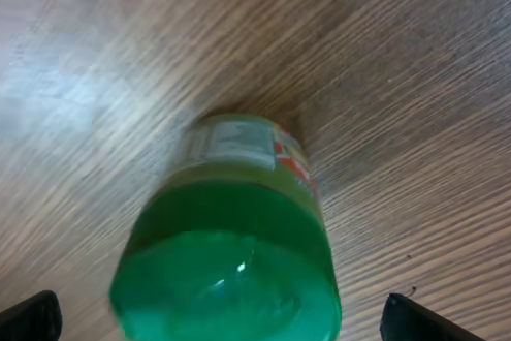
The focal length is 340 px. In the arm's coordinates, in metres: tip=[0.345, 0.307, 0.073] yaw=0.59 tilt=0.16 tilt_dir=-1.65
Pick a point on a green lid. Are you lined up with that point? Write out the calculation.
Green lid: at (234, 257)
Spot straight below the gripper: (220, 308)
Offset right in the picture ≈ 0.004 m
Offset up in the picture ≈ 0.022 m
Picture right, in the arm's axes = (cos(yaw), sin(yaw)) = (cos(0.59), sin(0.59)) = (0.831, 0.556)
Picture up, in the arm's axes = (-sin(yaw), cos(yaw)) = (-0.556, 0.831)
Move = offset right × picture right + offset up × picture up = 0.004 × (0.831, 0.556) + 0.022 × (-0.556, 0.831) = (-0.009, 0.021) m
Goal = tip + move = (0.345, 0.307) + (-0.009, 0.021) = (0.336, 0.328) m
Length of the move = √((-0.009)² + 0.021²) = 0.023 m
Lined up (within 0.02 m)? 0.023 ≥ 0.02, so no
